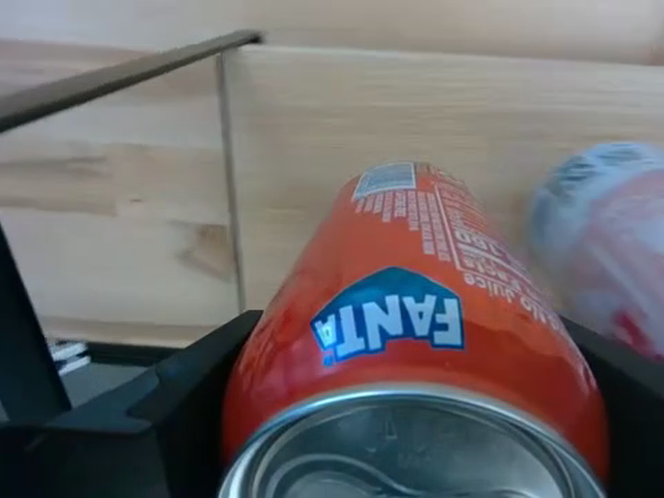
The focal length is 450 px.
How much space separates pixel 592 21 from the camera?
0.205m

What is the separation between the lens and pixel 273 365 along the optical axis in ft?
0.211

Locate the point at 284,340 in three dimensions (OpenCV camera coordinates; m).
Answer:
(-0.007, 0.013, 0.066)

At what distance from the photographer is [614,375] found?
7.3 cm

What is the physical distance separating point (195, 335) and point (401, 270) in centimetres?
26.9

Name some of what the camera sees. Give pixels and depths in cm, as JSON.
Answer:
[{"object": "orange Fanta can", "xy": [411, 318], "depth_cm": 6.0}]

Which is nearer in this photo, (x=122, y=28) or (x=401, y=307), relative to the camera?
(x=401, y=307)

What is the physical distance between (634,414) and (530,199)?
0.490 ft

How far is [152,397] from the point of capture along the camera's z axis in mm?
65

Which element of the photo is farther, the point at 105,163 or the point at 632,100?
the point at 105,163

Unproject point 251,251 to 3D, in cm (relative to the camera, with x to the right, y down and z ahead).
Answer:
(-4.0, 0.1, 22.6)

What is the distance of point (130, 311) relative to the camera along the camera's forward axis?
30.3 cm

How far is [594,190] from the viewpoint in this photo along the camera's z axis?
157 mm

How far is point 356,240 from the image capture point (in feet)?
0.273

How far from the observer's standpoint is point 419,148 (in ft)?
0.639

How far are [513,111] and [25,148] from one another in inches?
10.00

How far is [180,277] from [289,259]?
0.319ft

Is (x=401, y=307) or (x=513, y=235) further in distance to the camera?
(x=513, y=235)
